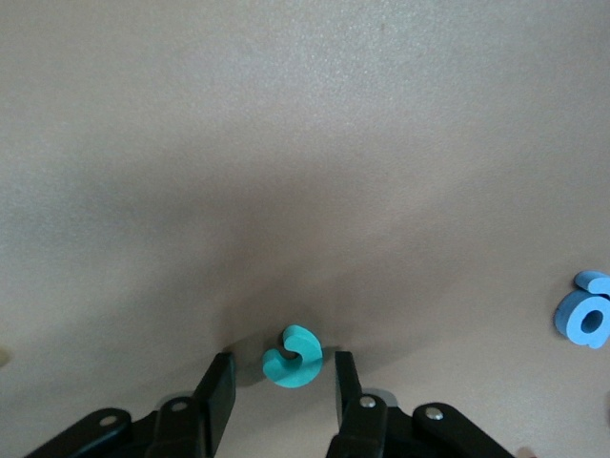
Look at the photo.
How far back from the lens is the spot at pixel 315,77 in millimetres?

The camera is 131 millimeters from the spot at pixel 315,77.

Need depth of the spot at pixel 95,244 from the camera. (in millimetres)

It's 139 millimeters away.

What's the z-distance of the spot at pixel 103,178 from the camera in millimetres?

Its depth is about 133 millimeters.

How far away does the spot at pixel 542,224 sit from the point where this was shot in millimetres?

Maybe 156 millimeters.

